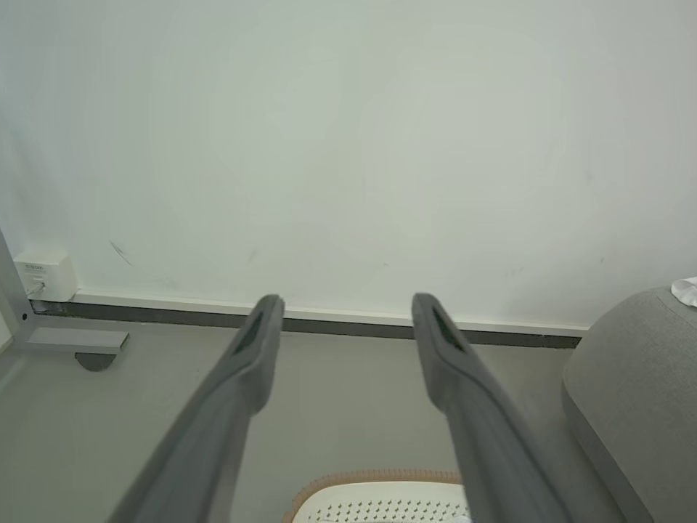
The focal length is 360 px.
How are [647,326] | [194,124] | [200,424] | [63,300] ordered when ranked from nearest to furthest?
[200,424] < [647,326] < [194,124] < [63,300]

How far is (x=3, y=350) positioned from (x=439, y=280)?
0.829m

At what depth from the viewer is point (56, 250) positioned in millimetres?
676

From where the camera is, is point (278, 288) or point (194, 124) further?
point (278, 288)

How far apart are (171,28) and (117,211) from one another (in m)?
0.333

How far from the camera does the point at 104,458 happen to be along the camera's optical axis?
513 millimetres

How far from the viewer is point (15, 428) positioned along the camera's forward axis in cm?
52.4

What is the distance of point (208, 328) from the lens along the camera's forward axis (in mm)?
790

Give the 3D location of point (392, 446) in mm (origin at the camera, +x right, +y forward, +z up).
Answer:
(78, 612, -327)

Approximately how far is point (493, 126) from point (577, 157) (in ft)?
0.598

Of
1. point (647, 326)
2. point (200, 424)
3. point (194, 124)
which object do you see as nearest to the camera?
point (200, 424)

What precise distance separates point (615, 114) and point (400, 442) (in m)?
0.698

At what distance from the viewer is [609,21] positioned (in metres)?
0.561

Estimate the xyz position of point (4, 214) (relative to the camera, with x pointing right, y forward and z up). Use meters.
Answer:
(-0.655, 0.638, 0.091)

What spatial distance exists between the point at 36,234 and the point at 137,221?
210 millimetres

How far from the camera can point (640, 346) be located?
1.683 feet

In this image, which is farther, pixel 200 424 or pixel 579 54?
pixel 579 54

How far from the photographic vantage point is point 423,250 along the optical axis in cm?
74.7

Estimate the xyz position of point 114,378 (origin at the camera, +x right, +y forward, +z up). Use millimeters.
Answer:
(-442, 639, -220)

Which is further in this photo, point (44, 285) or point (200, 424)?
point (44, 285)

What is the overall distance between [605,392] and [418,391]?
12.72 inches

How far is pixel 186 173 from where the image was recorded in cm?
63.2

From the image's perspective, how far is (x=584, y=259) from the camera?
784mm
